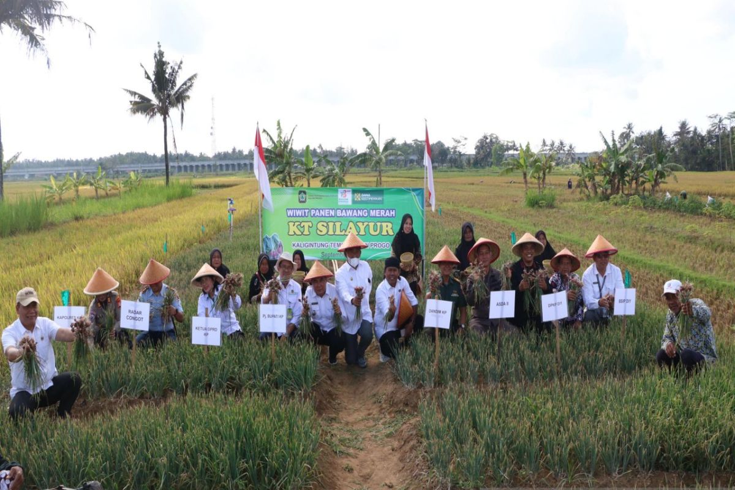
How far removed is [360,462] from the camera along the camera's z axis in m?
4.75

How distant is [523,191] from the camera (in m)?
41.4

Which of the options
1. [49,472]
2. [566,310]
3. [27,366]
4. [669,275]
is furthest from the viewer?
[669,275]

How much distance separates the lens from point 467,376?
559cm

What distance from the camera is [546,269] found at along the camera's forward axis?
645 cm

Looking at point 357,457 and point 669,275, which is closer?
point 357,457

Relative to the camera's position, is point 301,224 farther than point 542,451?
Yes

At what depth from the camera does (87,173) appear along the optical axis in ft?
142

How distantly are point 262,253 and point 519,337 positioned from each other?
13.3 feet

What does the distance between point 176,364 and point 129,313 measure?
0.80 m

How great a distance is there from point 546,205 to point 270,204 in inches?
842

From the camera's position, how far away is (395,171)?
7325cm

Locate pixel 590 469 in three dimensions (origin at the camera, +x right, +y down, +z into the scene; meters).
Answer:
(1.60, 1.61, 3.85)

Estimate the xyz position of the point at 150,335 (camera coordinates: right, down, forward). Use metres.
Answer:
(-2.68, 1.12, 6.64)

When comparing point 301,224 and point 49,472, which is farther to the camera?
point 301,224

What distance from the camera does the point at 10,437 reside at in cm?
419

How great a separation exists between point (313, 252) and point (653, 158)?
2459 centimetres

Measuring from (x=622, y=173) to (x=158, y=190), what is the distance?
2701cm

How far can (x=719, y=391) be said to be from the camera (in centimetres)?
448

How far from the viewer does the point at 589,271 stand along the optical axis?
682 cm

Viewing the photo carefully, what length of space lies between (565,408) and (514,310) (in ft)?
7.68

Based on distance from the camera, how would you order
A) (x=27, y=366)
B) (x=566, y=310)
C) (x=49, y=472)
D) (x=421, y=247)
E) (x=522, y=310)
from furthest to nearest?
1. (x=421, y=247)
2. (x=522, y=310)
3. (x=566, y=310)
4. (x=27, y=366)
5. (x=49, y=472)

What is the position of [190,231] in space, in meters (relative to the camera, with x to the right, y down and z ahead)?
(-5.76, -0.45, 17.55)
